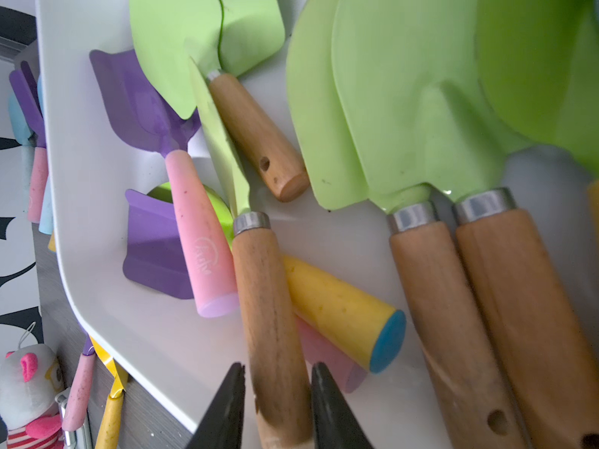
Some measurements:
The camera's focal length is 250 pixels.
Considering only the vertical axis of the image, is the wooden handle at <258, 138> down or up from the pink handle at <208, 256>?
up

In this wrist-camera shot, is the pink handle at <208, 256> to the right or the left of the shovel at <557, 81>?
left

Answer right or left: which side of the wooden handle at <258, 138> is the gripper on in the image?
right

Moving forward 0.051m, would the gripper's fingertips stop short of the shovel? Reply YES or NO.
NO

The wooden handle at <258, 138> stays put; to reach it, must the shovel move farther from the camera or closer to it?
farther

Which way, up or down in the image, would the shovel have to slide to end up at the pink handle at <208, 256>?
down

